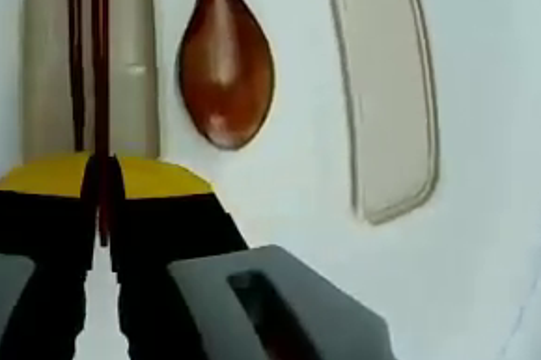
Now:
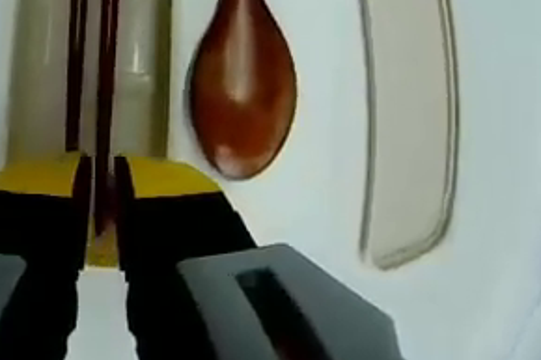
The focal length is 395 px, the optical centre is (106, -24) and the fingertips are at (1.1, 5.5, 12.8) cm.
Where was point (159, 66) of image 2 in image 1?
[149, 58]
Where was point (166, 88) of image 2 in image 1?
[156, 80]
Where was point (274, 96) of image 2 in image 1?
[254, 73]
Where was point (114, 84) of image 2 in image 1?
[111, 78]
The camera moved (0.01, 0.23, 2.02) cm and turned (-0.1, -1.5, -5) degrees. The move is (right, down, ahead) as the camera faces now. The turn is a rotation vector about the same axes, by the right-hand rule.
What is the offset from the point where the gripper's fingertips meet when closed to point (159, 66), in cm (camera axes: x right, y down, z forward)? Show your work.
Same point in image 1: (149, 58)
Lens distortion: small
Without the rotation = (149, 58) rotated by (0.1, 1.5, 5) degrees = (152, 61)
Disparity in x = 152 − 159 = -7 px, too small to triangulate
Depth ≈ 13.5 cm
Right of the camera = (x − centre x) × depth / focal length = (159 − 106) × 13.5 / 395 = 1.8 cm
Down from the camera = (y − centre y) × depth / focal length = (66 − (-24)) × 13.5 / 395 = 3.1 cm
Offset = (right, down, depth) − fingertips = (1.8, 3.1, 13.5) − (1.1, 5.5, 12.8) = (0.7, -2.4, 0.7) cm
Between the fingers? no
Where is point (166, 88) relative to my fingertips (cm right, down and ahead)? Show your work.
Same point in image 1: (156, 80)
Lens distortion: small
Without the rotation = (156, 80) rotated by (0.1, 1.5, 5) degrees = (157, 84)
Disparity in x = 157 − 166 = -9 px, too small to triangulate
Depth ≈ 13.3 cm
Right of the camera ≈ 2.1 cm
Down from the camera ≈ 3.9 cm
Offset = (right, down, depth) − fingertips = (2.1, 3.9, 13.3) − (1.1, 5.5, 12.8) = (1.0, -1.6, 0.5) cm
Between the fingers? maybe
